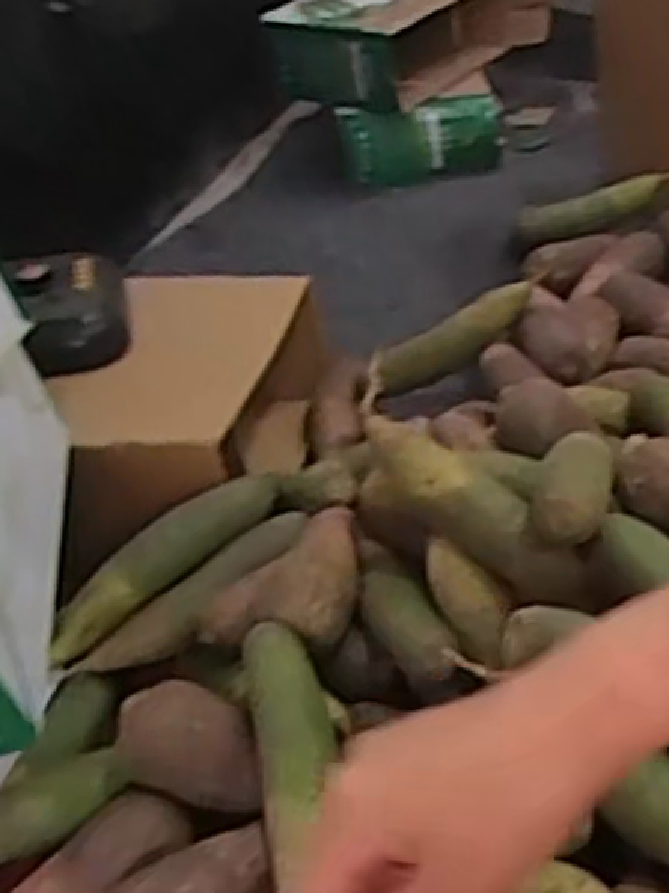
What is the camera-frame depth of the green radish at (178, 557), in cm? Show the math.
Edges: (49, 651), (278, 479)
Physical span across the view: about 24.6 cm
Apparent span = sqrt((278 - 49)^2 + (651 - 479)^2) = 286 px
Focal length: about 1120 px
Distance from the camera = focal length * physical span / apparent span = 1120 * 24.6 / 286 = 96.3 cm
